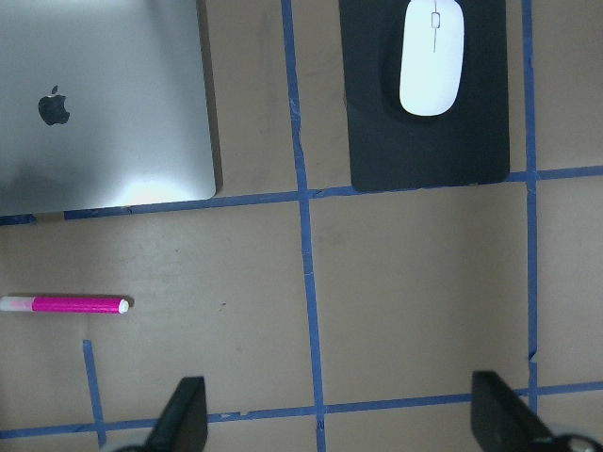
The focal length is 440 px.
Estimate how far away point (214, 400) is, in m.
0.486
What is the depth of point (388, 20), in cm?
43.4
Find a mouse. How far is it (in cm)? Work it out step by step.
Location: (434, 23)
Opposite edges: (402, 55), (462, 60)
Apparent size = sqrt((462 - 402)^2 + (60 - 55)^2) = 60 px
Physical size: about 5.9 cm
Depth = focal length * physical size / apparent size = 440 * 5.9 / 60 = 43.3 cm
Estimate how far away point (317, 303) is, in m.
0.472
